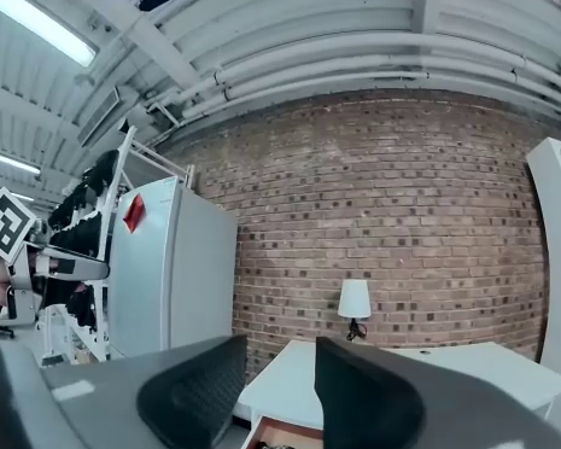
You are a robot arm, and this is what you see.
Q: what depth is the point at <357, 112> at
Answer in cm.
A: 116.0 cm
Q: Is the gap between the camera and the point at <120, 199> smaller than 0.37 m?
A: No
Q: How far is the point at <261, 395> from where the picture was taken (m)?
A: 0.426 m
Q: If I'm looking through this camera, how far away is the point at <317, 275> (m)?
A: 0.986 m
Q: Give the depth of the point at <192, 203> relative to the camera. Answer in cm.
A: 78.8 cm
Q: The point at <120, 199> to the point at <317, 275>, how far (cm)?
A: 119.7 cm
